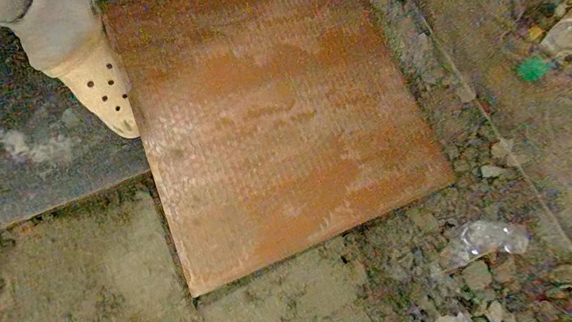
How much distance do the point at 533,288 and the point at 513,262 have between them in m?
0.042

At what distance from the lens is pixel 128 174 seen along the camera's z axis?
45.8cm

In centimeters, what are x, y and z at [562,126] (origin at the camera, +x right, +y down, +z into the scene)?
(40.0, -5.2, 57.6)

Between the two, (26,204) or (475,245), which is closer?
(26,204)

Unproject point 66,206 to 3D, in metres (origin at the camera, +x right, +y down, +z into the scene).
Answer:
(-0.283, 0.058, 0.438)

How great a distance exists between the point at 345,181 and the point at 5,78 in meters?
0.494

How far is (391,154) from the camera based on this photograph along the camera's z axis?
0.530m

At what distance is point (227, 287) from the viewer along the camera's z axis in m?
0.441

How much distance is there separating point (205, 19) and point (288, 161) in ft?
0.760

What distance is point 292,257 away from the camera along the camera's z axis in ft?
1.491

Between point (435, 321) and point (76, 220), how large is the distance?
484 millimetres

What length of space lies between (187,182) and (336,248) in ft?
0.678

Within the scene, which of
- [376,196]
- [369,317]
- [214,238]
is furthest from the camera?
[376,196]

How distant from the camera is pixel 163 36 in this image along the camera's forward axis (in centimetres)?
45.4

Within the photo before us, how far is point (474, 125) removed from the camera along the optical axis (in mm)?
576

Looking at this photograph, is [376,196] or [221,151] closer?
[221,151]

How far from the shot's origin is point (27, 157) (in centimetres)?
43.8

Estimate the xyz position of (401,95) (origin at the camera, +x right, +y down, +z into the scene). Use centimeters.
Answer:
(17.6, -10.3, 57.8)

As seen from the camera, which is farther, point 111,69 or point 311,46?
point 311,46

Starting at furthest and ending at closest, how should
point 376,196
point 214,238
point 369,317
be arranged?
point 376,196 > point 369,317 > point 214,238

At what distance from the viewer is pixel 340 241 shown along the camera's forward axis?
1.576ft

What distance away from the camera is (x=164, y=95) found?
427 millimetres

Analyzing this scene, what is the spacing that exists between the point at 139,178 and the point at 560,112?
2.049 feet
